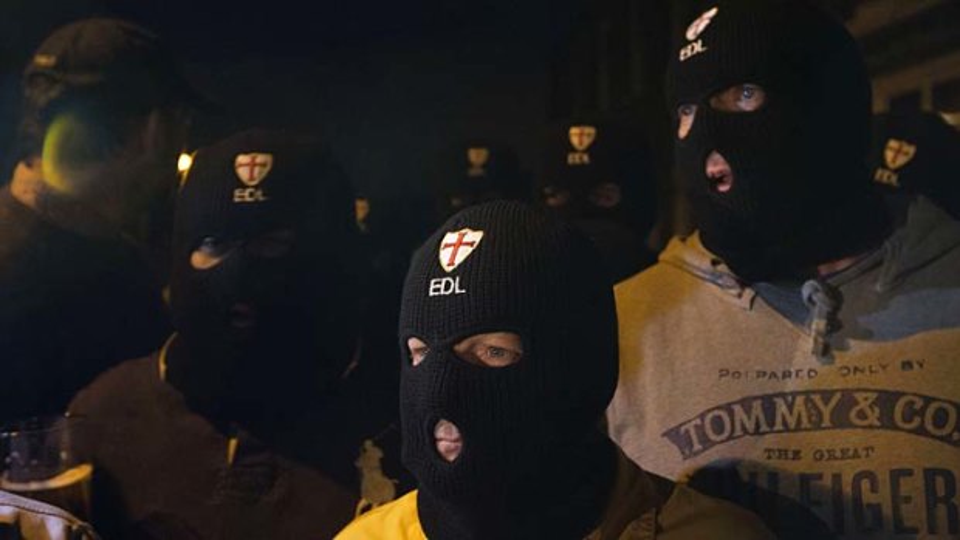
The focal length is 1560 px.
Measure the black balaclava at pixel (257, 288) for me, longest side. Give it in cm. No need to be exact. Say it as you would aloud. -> thirty-six centimetres
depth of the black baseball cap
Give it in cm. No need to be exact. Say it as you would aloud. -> one hundred ninety-two centimetres
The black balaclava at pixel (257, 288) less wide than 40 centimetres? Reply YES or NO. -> YES
